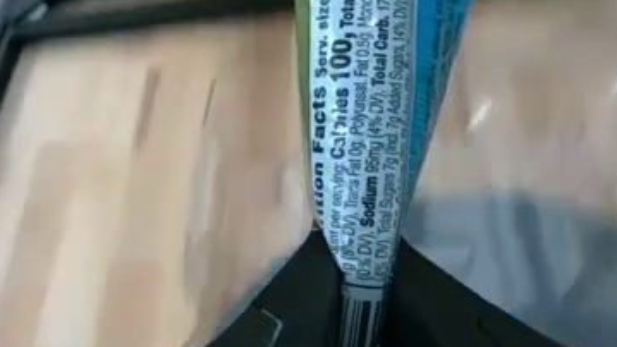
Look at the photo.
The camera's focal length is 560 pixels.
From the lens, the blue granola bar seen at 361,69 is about 0.081 m away.
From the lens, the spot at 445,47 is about 0.085 m away.
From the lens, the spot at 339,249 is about 0.085 m away.
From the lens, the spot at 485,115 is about 0.413 m away.
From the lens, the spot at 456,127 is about 0.413 m away.
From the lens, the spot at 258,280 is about 0.384 m away.
